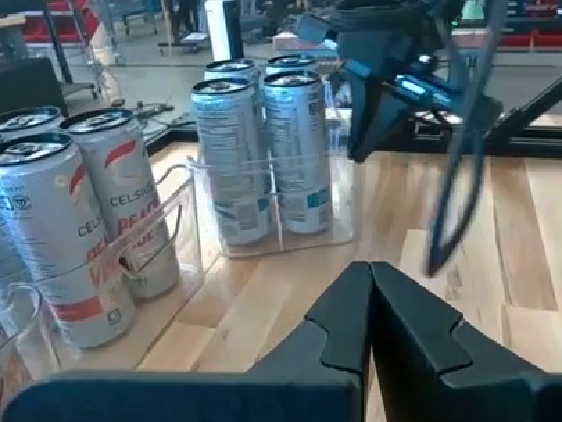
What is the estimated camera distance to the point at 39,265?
32.6cm

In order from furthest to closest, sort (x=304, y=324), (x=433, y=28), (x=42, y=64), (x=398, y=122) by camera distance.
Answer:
1. (x=42, y=64)
2. (x=398, y=122)
3. (x=433, y=28)
4. (x=304, y=324)

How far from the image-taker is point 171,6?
16.005 ft

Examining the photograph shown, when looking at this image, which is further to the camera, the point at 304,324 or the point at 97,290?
the point at 97,290

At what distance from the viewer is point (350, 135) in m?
0.386

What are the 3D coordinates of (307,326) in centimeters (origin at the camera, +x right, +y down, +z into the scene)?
(0.4, 1.8, 7.1)

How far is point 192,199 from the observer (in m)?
0.574

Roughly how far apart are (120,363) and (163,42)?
5.168m

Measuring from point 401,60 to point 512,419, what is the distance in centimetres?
32.7

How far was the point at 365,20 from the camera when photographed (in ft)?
1.053

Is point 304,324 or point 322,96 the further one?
point 322,96

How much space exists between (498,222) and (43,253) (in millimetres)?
408

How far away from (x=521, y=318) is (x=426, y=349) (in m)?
0.326

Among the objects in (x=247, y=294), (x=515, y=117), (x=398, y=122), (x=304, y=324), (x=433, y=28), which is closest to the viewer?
(x=304, y=324)

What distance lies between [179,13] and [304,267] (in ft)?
16.673

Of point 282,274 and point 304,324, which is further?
point 282,274

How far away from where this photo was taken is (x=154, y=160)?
0.699m

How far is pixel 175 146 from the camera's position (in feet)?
2.444

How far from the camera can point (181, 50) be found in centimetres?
501.2

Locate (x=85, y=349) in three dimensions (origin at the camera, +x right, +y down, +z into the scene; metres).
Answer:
(-0.151, 0.108, 0.371)

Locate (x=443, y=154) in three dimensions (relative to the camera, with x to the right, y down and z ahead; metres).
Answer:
(0.229, -0.079, 0.610)

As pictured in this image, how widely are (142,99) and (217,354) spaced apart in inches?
163.32

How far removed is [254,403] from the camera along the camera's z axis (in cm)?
3.5
